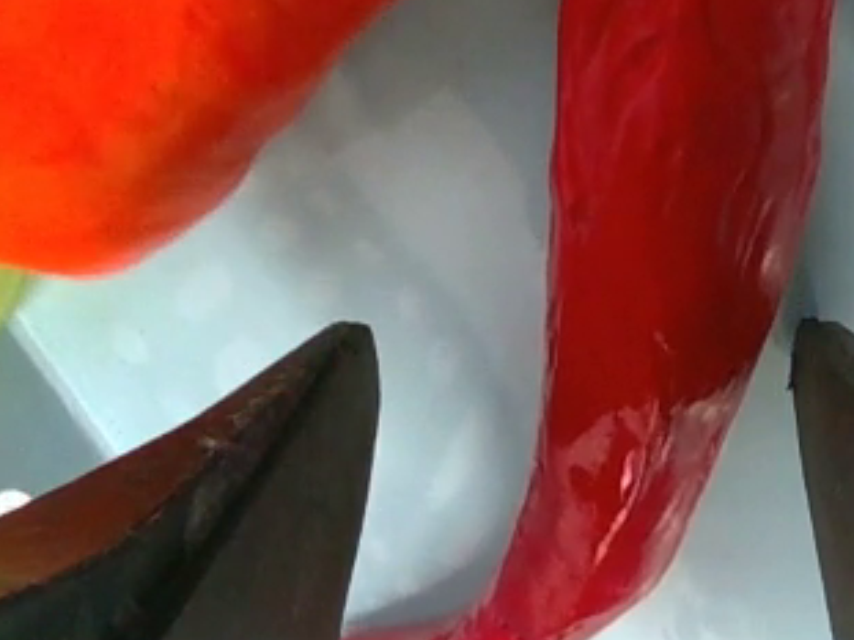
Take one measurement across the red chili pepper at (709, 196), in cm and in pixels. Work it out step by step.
Actual span ≈ 2.9 cm
Endpoints: (552, 146), (803, 226)
Span in the image = √((803 − 552)² + (226 − 146)²) = 263 px
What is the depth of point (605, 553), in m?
0.142
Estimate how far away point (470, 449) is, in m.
0.186
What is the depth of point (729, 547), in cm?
17.3
